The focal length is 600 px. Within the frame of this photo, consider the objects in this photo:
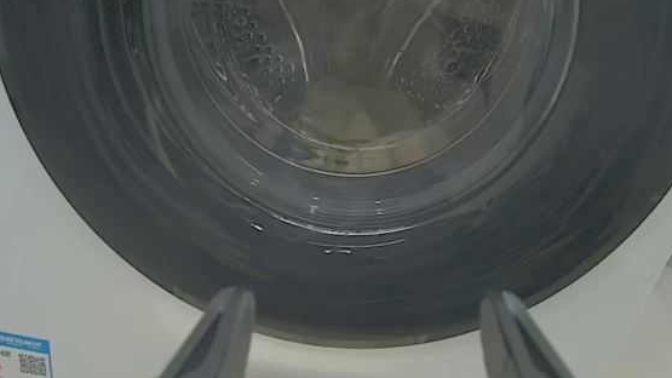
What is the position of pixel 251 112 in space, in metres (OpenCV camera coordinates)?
(-0.068, -0.061, 0.484)

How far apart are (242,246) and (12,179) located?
19.3cm

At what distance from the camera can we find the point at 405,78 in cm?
46.8

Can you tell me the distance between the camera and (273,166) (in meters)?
0.50

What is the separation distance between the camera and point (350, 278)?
471 mm

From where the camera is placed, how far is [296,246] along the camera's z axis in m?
0.48

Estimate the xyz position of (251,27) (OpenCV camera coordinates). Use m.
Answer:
(-0.065, -0.122, 0.459)

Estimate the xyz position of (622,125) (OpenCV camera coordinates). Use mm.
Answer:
(200, -44, 404)

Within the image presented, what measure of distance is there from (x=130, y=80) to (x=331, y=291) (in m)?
0.22

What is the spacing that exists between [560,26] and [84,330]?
0.48 m

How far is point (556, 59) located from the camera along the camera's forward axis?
42.4 centimetres

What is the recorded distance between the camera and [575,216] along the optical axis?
1.418 ft

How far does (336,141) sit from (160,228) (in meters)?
0.16

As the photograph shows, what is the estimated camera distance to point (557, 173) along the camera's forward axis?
0.43 meters

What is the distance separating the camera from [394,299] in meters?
0.47

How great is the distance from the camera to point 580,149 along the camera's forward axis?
0.42m

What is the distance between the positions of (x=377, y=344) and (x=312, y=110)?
0.661 ft

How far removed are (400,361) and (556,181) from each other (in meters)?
0.23
